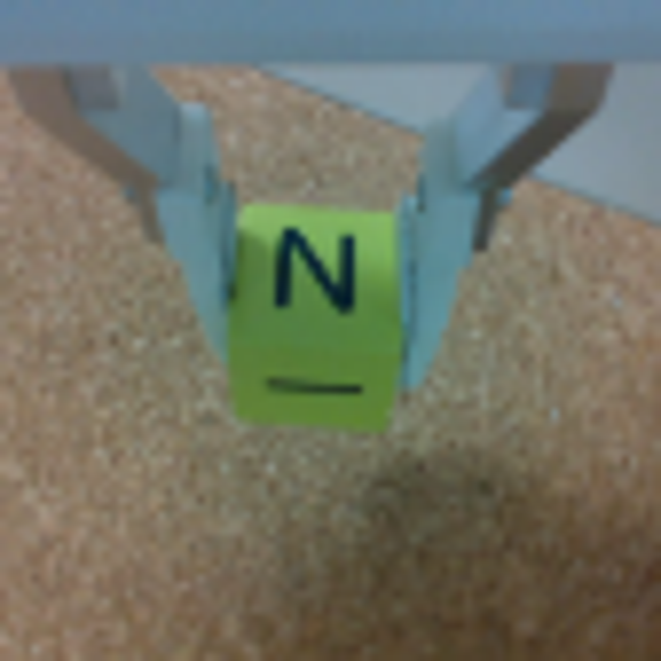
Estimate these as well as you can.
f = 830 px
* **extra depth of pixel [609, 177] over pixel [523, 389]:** 4.3 cm
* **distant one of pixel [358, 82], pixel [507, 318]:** Pixel [358, 82]
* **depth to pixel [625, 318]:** 26.6 cm
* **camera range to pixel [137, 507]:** 24.6 cm
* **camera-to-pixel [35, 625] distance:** 22.9 cm
